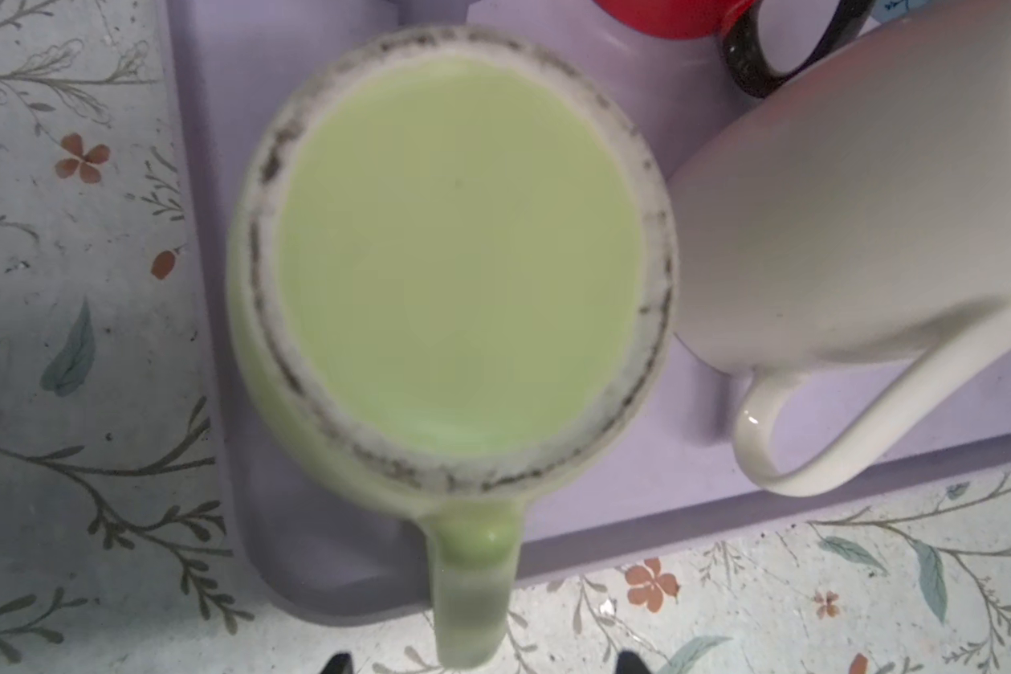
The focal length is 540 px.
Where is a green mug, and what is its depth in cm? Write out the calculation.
Position in the image: (451, 270)
Endpoints: (325, 485), (572, 67)
Size in pixels = sqrt((572 - 325)**2 + (485 - 67)**2) = 486 px
Real size ~ 6.2 cm
Depth = focal length * real size / size in pixels = 540 * 6.2 / 486 = 6.9 cm
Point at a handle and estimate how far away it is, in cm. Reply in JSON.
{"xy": [1003, 327], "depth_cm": 10.8}
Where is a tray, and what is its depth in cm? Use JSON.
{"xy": [264, 12], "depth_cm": 16.6}
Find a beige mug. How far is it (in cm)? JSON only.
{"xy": [1003, 160], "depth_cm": 9.4}
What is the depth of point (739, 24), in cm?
18.3
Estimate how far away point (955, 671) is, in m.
0.205
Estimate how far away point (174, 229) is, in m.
0.161
